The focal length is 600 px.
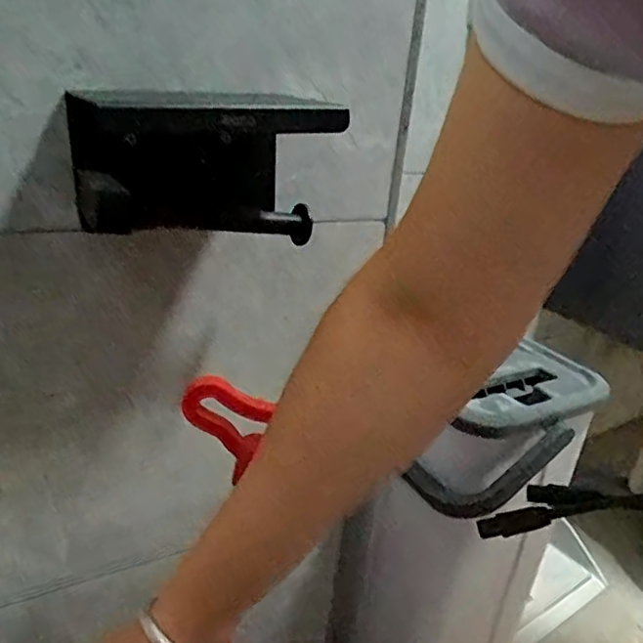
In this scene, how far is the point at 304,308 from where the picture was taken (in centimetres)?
52.1

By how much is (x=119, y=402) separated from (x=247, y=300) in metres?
0.129

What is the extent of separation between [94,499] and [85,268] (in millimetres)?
205

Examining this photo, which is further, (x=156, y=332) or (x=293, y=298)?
(x=293, y=298)

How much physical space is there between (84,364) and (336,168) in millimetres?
245

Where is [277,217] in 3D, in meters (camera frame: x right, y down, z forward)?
(-0.029, -0.069, 0.397)

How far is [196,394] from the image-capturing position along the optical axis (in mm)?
375

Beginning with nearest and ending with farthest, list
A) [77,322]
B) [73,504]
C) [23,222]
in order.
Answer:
[23,222] < [77,322] < [73,504]

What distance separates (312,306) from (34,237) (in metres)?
0.228

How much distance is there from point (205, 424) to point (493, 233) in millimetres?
213

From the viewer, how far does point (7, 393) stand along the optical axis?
1.380 feet

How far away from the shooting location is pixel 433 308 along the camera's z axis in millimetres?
300

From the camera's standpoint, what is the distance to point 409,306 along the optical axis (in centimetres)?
30.2

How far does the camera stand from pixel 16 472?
453 millimetres

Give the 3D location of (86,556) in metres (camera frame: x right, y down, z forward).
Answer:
(-0.200, 0.200, 0.509)

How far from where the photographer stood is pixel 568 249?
0.276 meters

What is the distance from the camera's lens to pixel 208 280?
1.535ft

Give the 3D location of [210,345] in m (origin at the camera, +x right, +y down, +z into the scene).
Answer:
(-0.091, 0.020, 0.492)

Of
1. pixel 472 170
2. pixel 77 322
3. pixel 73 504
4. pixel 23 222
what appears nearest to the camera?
pixel 472 170

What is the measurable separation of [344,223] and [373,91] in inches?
4.16

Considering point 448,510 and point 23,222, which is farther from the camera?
point 448,510

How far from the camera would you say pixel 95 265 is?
0.420 m

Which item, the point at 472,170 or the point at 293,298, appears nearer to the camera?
the point at 472,170
